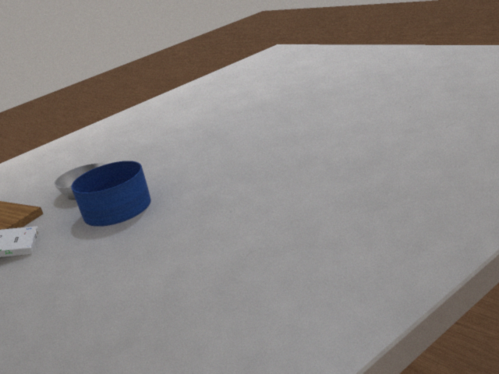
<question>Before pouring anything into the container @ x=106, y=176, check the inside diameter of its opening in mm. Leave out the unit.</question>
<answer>85</answer>
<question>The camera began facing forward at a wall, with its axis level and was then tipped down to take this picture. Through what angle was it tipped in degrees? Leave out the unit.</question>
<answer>24</answer>
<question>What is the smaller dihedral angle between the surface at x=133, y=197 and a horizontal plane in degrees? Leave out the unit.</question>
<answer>89</answer>
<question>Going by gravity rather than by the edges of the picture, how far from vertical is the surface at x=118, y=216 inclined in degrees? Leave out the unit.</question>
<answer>2</answer>
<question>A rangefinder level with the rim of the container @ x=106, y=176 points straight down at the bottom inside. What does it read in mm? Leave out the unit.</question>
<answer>42</answer>
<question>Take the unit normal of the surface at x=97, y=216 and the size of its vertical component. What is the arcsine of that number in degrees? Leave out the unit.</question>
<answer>2</answer>
